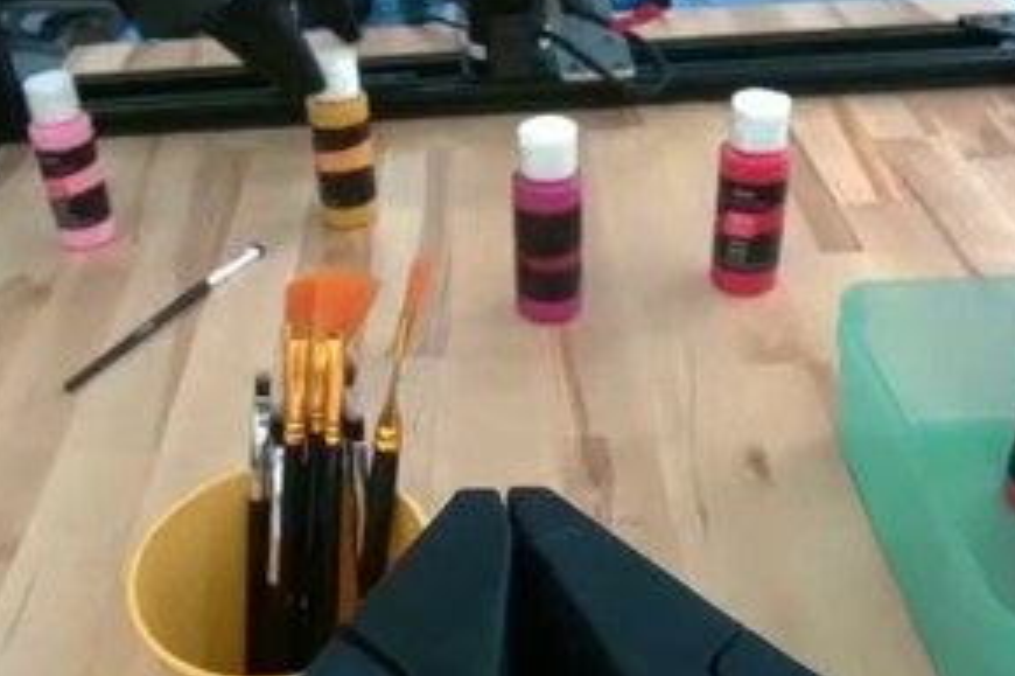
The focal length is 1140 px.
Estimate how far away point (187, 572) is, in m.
0.32
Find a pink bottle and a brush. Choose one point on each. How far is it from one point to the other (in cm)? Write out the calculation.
Pink bottle: pixel (61, 134), depth: about 62.1 cm
Brush: pixel (379, 502), depth: about 31.6 cm
Offset in the image plane: about 24.4 cm
Depth offset = 62.1 - 31.6 = 30.5 cm
Straight-line distance = sqrt(offset in the image plane^2 + depth offset^2) = sqrt(24.4^2 + 30.5^2) = 39.1 cm
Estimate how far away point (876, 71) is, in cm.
75.7
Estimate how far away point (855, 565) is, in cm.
41.9
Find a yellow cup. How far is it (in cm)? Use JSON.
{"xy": [187, 569], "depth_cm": 32.1}
